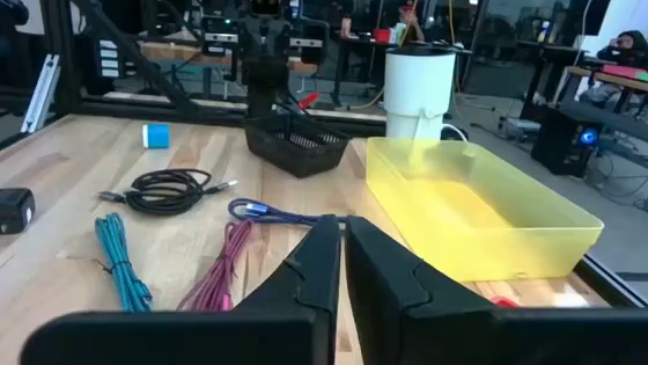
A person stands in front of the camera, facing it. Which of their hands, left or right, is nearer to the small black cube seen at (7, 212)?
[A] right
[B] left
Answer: A
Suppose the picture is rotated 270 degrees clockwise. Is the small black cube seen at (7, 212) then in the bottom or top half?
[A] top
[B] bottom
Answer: B
